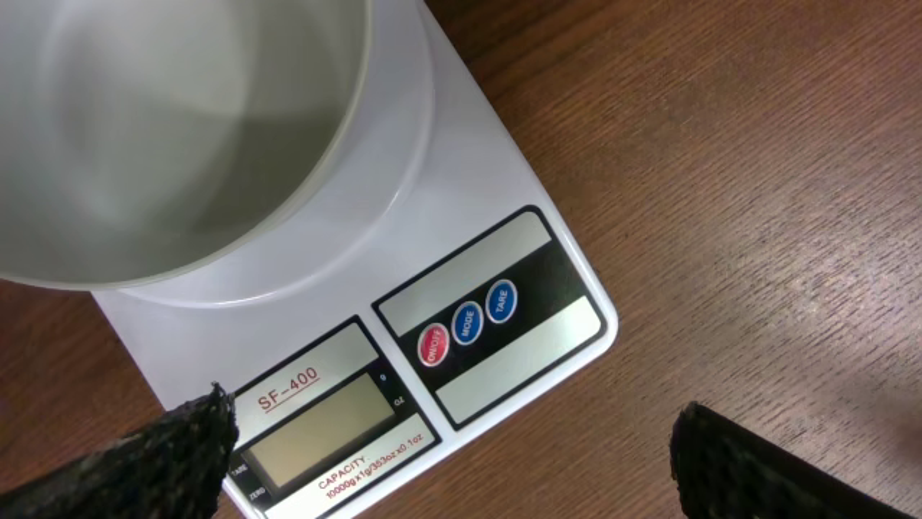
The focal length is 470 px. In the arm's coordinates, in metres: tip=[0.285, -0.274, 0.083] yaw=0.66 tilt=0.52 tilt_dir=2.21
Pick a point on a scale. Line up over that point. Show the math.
Scale: pixel (385, 336)
Spot straight below the gripper: (456, 367)
Offset right in the picture ≈ -0.025 m
Offset up in the picture ≈ 0.010 m
Picture right, in the arm's axes = (cos(yaw), sin(yaw)) = (cos(0.66), sin(0.66)) = (0.790, 0.613)
Picture up, in the arm's axes = (-sin(yaw), cos(yaw)) = (-0.613, 0.790)
Move = offset right × picture right + offset up × picture up = -0.025 × (0.790, 0.613) + 0.010 × (-0.613, 0.790) = (-0.026, -0.007) m
Goal = tip + move = (0.285, -0.274) + (-0.026, -0.007) = (0.259, -0.281) m
Length of the move = √((-0.026)² + (-0.007)²) = 0.027 m
Already lined up (within 0.02 m)? 0.027 ≥ 0.02, so no
